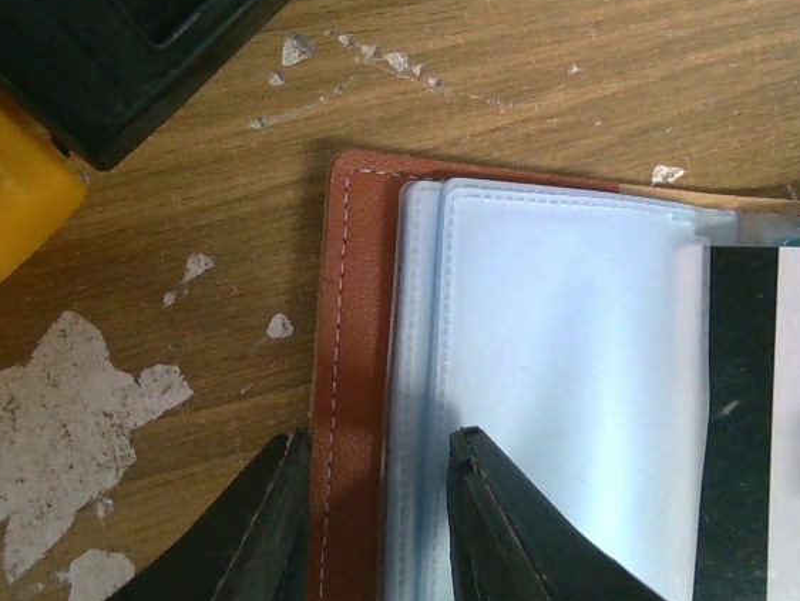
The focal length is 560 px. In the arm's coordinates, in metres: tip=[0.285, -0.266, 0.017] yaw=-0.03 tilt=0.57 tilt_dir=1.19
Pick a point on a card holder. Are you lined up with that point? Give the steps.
Card holder: pixel (356, 278)
Spot straight below the gripper: (377, 468)
Gap right in the image ≈ -0.003 m
Gap up in the image ≈ 0.033 m
Image right, in the arm's axes = (cos(yaw), sin(yaw)) = (cos(-0.03), sin(-0.03)) = (1.000, -0.030)
Image up, in the arm's axes = (-sin(yaw), cos(yaw)) = (0.030, 1.000)
Move = gap right × image right + gap up × image up = -0.003 × (1.000, -0.030) + 0.033 × (0.030, 1.000) = (-0.002, 0.033) m
New position = tip + move = (0.285, -0.266) + (-0.002, 0.033) = (0.283, -0.233) m
Length of the move = √((-0.002)² + 0.033²) = 0.033 m
Lined up (within 0.02 m)? 0.033 ≥ 0.02, so no
